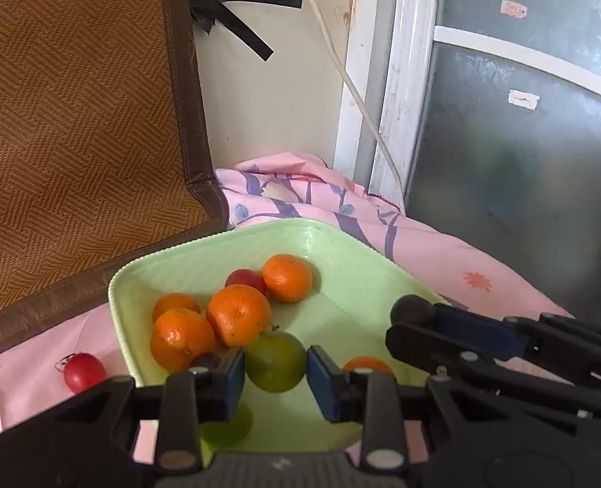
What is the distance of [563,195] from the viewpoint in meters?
0.343

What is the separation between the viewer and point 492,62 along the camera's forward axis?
0.345 m

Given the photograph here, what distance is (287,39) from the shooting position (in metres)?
0.393

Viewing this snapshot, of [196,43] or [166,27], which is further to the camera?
[196,43]

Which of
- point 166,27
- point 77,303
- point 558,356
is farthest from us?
point 166,27

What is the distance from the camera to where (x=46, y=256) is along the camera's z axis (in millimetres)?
260

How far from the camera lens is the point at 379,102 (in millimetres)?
475

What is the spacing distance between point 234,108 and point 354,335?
0.953 feet

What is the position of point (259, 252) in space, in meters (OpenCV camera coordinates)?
(-0.030, 0.007, 0.263)

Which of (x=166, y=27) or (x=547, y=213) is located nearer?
(x=166, y=27)

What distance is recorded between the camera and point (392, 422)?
7.1 centimetres

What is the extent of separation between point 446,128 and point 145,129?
37.2 cm

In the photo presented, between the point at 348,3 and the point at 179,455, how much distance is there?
21.79 inches

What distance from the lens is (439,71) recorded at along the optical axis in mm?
403

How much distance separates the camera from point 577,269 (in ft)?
1.168

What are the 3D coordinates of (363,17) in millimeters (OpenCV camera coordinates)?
(95, -329, 426)

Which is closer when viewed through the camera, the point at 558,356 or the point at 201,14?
the point at 558,356

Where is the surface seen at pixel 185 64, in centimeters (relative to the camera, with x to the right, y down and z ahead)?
(-10.7, -17.5, 29.5)

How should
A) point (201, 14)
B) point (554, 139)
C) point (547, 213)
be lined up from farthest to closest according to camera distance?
point (547, 213)
point (554, 139)
point (201, 14)

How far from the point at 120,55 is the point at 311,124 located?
0.296 m

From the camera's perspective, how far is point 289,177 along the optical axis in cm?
43.6

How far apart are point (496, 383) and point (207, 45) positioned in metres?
0.378

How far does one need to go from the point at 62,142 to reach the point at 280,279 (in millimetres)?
220
